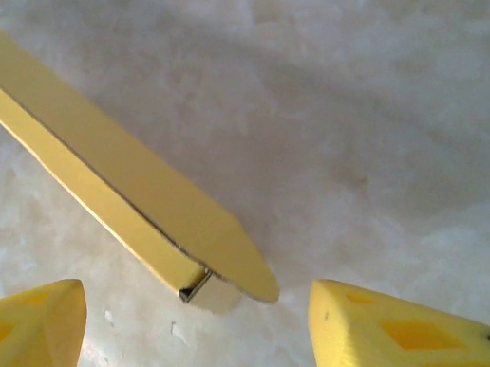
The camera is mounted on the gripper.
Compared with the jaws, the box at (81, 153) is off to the left.
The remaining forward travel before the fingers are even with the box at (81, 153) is 2.1 inches.
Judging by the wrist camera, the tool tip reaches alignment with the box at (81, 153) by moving up.
